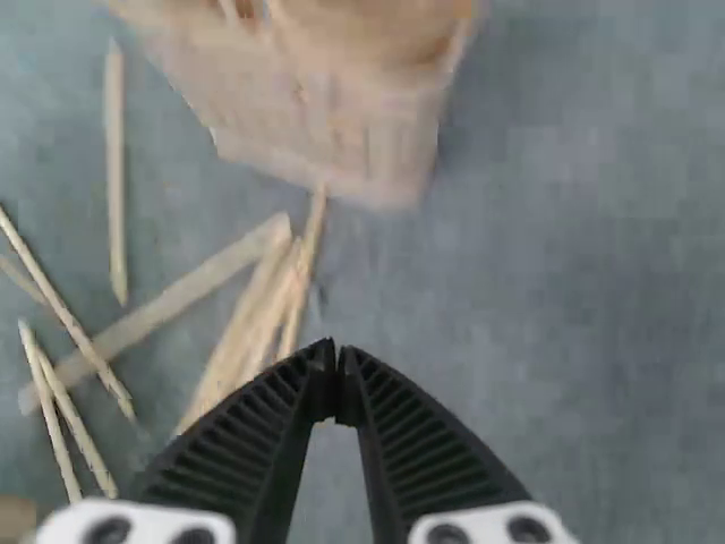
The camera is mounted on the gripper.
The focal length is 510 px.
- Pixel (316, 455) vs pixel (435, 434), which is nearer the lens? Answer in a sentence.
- It's pixel (435, 434).
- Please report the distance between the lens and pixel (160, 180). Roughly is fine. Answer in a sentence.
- The depth is 35 cm.
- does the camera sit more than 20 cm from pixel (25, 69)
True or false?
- True.
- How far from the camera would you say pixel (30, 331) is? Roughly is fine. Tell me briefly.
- Roughly 32 cm from the viewpoint.
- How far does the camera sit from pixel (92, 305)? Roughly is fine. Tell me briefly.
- About 33 cm.
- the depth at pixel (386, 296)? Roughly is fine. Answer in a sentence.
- The camera is 32 cm from pixel (386, 296).
